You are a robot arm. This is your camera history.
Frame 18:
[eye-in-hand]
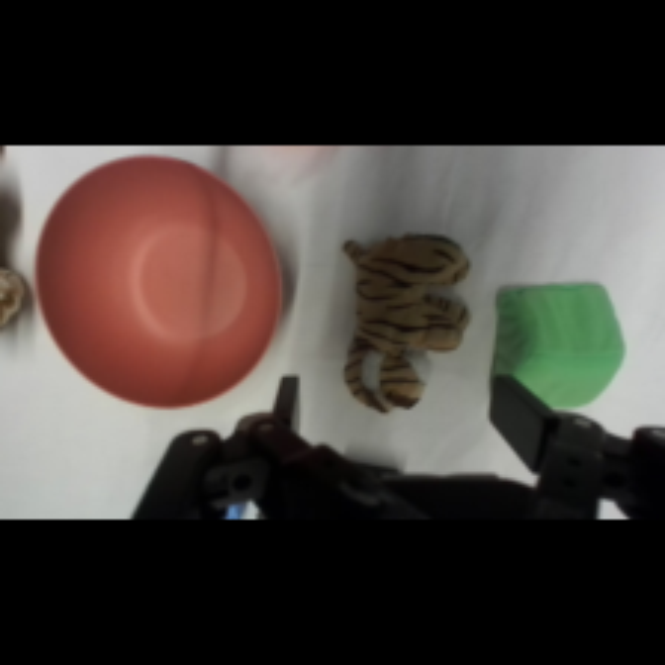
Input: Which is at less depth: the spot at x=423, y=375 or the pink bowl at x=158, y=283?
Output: The spot at x=423, y=375.
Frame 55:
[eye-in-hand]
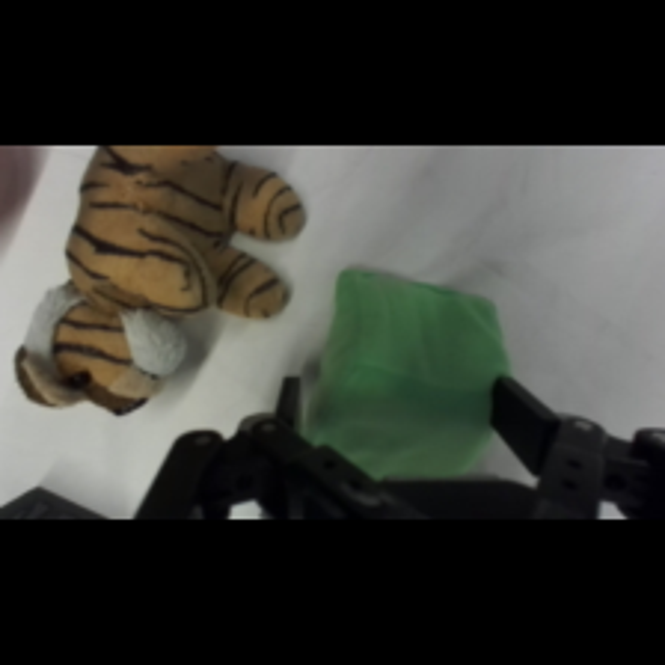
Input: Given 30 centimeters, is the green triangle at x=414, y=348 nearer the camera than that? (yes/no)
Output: Yes.
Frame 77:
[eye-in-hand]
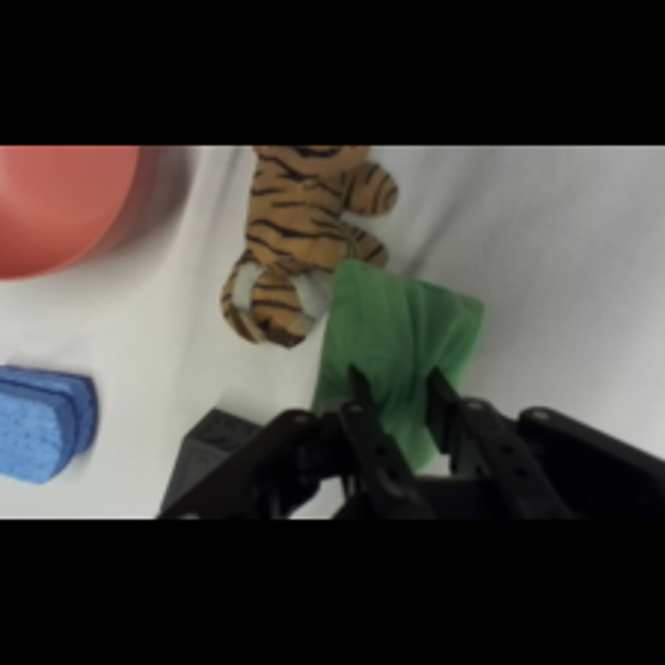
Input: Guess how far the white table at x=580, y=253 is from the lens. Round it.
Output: 24 centimeters.
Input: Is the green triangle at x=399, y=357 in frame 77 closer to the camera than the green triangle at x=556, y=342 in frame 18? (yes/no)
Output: Yes.
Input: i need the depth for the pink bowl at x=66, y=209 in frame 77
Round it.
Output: 26 centimeters.
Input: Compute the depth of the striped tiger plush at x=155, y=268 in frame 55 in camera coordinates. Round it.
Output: 12 centimeters.
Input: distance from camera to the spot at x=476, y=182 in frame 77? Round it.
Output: 24 centimeters.
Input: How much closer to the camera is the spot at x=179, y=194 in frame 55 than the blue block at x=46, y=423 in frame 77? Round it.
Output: 10 centimeters.
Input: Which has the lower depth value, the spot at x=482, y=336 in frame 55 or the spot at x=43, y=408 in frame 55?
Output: The spot at x=482, y=336 in frame 55.
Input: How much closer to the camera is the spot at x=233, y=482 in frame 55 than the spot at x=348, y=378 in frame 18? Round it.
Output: 18 centimeters.
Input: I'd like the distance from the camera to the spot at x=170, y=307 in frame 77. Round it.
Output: 26 centimeters.
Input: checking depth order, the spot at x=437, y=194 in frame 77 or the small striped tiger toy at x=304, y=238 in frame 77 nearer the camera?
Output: The small striped tiger toy at x=304, y=238 in frame 77.
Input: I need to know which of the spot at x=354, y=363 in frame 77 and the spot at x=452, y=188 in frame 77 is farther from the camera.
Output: The spot at x=452, y=188 in frame 77.
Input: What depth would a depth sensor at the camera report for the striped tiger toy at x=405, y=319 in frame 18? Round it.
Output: 25 centimeters.
